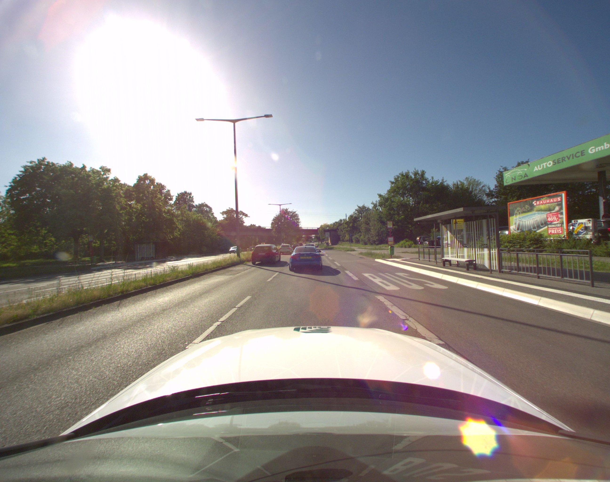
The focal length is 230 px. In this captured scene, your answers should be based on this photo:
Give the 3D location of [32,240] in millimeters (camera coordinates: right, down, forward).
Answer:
(-40581, 160, 33453)

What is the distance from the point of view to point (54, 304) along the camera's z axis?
5.34m

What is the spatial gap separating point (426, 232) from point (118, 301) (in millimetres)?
39124

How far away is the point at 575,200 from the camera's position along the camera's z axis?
33039mm

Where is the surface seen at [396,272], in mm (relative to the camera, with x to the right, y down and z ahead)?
(4523, 1655, 11770)

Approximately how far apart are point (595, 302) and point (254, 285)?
8964mm

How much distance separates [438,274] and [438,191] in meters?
33.1

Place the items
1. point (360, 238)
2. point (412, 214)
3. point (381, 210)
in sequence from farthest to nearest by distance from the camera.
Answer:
1. point (360, 238)
2. point (381, 210)
3. point (412, 214)

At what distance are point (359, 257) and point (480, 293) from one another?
712 inches

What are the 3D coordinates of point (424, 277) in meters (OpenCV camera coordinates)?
(5.06, 1.62, 9.99)

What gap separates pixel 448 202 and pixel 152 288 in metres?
39.5

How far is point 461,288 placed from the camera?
7412 mm

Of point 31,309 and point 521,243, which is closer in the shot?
point 31,309

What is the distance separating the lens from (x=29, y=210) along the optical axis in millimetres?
27176

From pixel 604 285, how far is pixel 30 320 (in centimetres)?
1356

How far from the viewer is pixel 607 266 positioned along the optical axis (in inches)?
341

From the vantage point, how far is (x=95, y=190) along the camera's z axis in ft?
92.4

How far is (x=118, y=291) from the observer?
22.7 feet

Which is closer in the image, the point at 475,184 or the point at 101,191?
the point at 101,191

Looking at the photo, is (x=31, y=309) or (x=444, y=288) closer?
(x=31, y=309)

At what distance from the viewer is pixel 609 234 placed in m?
11.1

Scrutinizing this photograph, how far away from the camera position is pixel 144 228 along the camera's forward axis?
38889mm

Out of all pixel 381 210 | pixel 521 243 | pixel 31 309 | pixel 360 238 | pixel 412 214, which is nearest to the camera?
pixel 31 309
